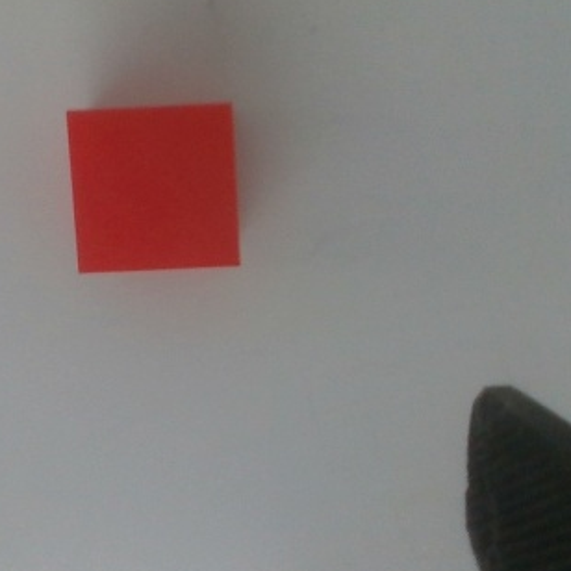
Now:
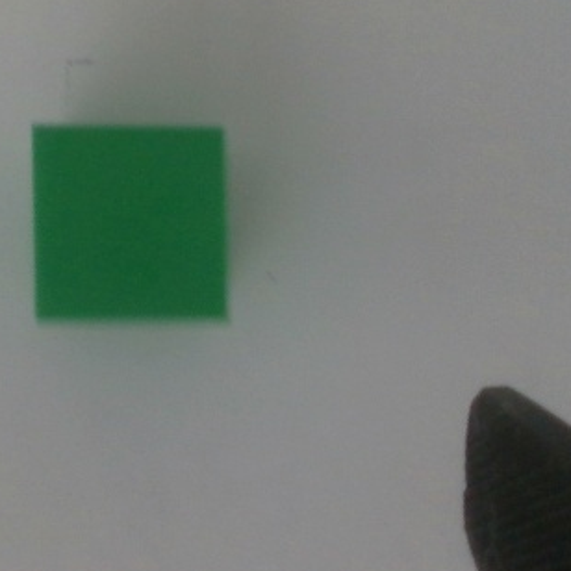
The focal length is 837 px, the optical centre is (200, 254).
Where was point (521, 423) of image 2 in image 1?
on the gripper
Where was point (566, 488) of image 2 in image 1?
on the gripper
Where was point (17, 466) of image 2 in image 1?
out of view
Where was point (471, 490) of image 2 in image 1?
on the gripper
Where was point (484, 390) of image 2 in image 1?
on the gripper
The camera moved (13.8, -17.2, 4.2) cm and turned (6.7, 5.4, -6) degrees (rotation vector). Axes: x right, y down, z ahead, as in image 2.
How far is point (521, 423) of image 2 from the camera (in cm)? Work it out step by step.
In image 1: it moves with the camera, so can't triangulate
Estimated depth ≈ 10.3 cm
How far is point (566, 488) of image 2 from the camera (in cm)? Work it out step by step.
In image 1: it moves with the camera, so can't triangulate
Estimated depth ≈ 9.1 cm
